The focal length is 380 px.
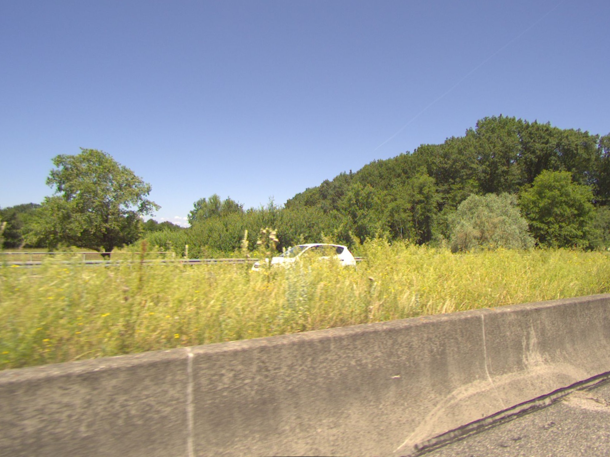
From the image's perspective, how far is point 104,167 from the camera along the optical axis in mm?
39083

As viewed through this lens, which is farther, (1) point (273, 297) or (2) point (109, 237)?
(2) point (109, 237)

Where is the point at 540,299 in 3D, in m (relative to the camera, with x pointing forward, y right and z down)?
(3.95, 2.49, 0.73)

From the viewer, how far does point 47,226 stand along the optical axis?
1416 inches

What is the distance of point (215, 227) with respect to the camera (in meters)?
38.9

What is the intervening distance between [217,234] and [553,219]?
53293 millimetres

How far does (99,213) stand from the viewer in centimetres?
3840

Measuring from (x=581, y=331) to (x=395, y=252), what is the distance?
230 cm

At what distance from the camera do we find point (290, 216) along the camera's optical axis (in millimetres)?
42574

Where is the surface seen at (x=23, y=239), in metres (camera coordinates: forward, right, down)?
(36.44, -27.27, 1.05)

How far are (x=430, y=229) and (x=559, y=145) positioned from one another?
1194 inches

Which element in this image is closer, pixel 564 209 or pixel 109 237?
pixel 109 237

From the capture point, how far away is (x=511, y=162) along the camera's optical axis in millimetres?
75668

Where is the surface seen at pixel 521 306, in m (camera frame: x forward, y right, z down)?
(3.61, 2.09, 0.73)

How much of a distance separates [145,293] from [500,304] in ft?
10.8

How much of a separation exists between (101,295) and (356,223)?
44.1m

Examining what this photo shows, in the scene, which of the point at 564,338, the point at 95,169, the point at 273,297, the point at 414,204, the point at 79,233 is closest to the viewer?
the point at 273,297

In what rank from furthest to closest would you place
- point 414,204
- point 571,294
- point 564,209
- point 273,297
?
point 414,204 → point 564,209 → point 571,294 → point 273,297

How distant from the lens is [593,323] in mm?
4321

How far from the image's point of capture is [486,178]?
76602 mm

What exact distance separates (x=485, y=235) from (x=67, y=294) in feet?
166

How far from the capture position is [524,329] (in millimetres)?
3553

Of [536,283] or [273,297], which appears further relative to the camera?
[536,283]
